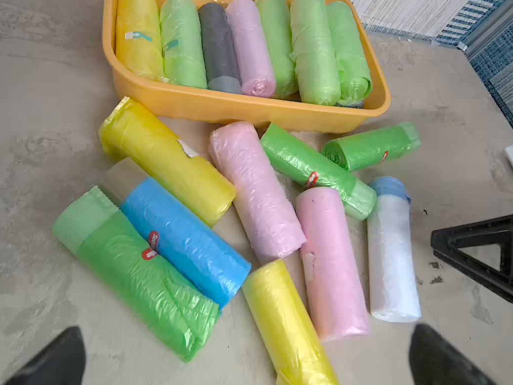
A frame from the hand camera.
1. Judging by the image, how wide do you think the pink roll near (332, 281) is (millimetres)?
It's about 49 mm across.
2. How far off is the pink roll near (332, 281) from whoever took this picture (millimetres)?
Estimated at 307 mm.
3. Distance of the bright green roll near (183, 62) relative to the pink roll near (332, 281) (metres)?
Looks like 0.26 m.
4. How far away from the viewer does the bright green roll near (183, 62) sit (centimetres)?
It's about 36 cm away.
